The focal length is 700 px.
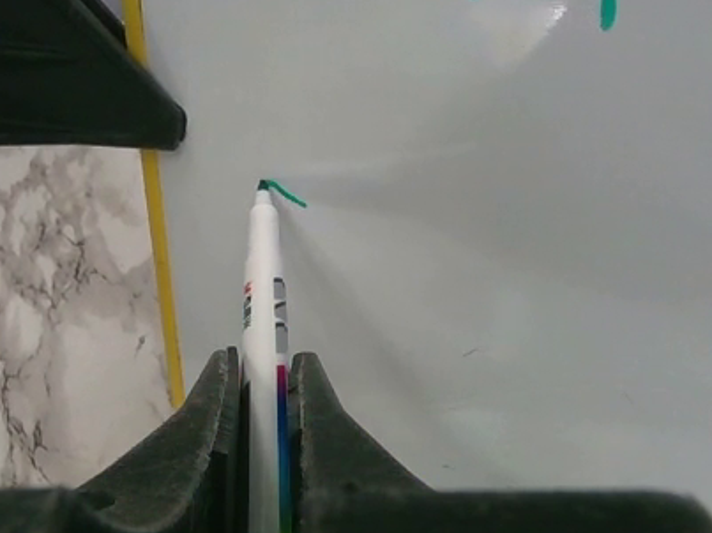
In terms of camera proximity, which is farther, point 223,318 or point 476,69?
point 223,318

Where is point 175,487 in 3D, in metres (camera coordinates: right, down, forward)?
(-0.021, 0.026, 0.079)

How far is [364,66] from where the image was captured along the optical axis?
0.17 meters

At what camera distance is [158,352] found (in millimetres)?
346

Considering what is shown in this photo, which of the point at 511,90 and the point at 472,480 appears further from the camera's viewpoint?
the point at 472,480

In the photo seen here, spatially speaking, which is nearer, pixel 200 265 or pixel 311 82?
pixel 311 82

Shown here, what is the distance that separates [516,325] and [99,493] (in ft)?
0.43

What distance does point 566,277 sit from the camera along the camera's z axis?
0.570 feet

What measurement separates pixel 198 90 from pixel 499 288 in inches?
3.89

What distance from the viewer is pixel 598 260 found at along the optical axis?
16.5cm

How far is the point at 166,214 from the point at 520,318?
11.5cm

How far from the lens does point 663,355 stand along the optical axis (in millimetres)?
170

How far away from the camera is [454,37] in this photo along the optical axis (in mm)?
152

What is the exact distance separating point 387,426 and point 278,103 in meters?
0.11

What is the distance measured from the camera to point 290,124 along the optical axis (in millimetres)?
185

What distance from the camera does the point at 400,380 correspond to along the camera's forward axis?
21.6cm

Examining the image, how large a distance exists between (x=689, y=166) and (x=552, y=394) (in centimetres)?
7.5

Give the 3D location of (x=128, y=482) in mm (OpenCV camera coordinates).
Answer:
(-27, 26, 80)

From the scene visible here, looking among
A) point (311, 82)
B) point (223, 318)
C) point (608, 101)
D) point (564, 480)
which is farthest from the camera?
point (223, 318)

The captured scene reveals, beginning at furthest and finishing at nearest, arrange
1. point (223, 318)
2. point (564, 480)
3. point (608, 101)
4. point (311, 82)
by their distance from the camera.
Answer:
point (223, 318) → point (564, 480) → point (311, 82) → point (608, 101)

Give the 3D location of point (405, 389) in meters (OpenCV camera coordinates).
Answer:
(0.015, 0.038, 0.217)

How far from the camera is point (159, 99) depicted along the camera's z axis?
0.19 meters

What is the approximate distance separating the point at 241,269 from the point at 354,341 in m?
0.04
